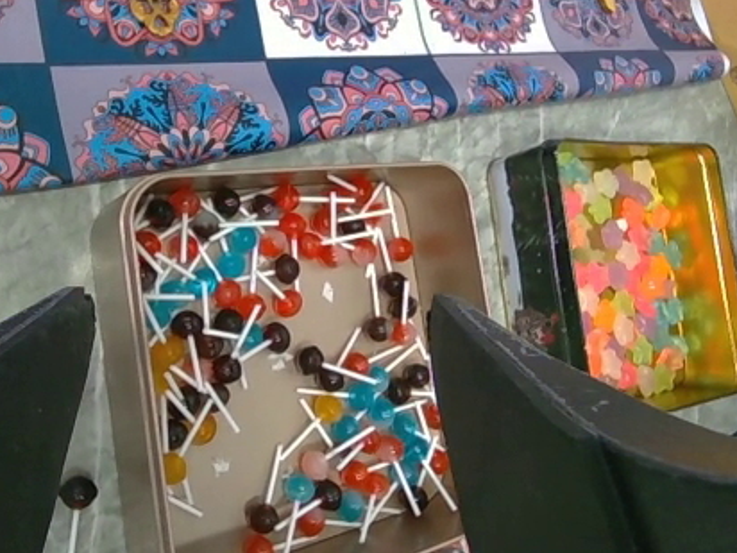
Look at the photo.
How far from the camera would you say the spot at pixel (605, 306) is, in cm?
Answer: Approximately 49.8 centimetres
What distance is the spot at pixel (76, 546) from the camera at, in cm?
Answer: Approximately 29.9 centimetres
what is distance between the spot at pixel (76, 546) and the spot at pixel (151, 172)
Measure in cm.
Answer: Approximately 17.2 centimetres
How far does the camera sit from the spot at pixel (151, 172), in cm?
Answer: Approximately 33.0 centimetres
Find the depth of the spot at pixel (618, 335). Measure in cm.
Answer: Approximately 49.9 centimetres
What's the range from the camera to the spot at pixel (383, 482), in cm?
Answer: Approximately 37.8 centimetres
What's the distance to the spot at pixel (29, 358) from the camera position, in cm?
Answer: Approximately 11.0 centimetres
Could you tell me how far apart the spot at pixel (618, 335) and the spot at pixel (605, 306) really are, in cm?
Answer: Approximately 2.1 centimetres
